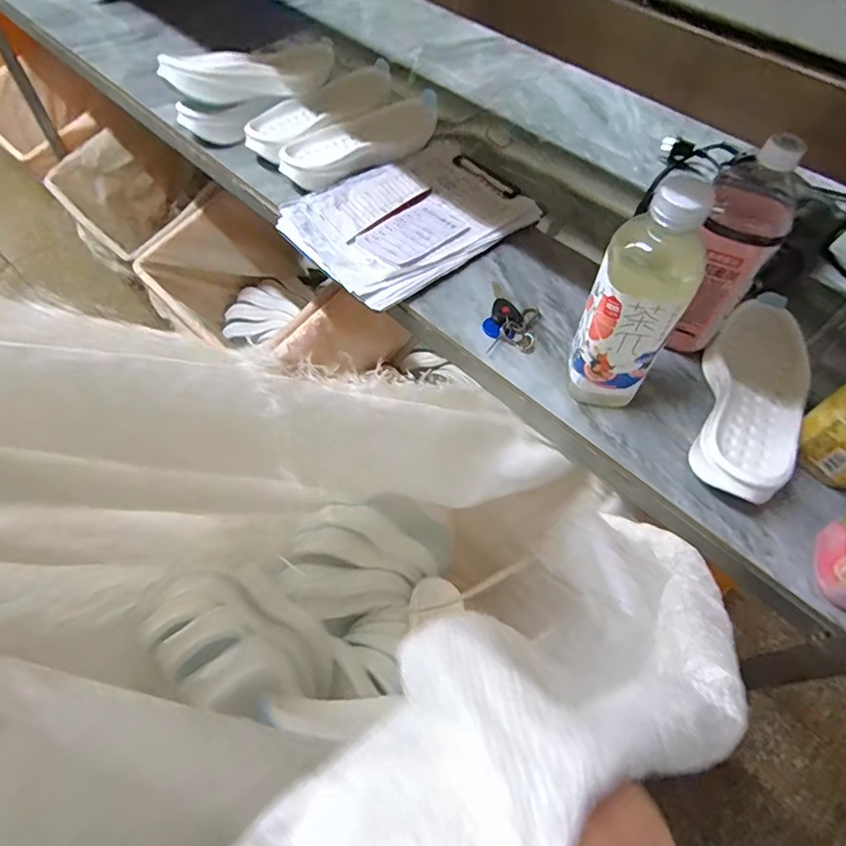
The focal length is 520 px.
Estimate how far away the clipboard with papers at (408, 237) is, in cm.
69.6
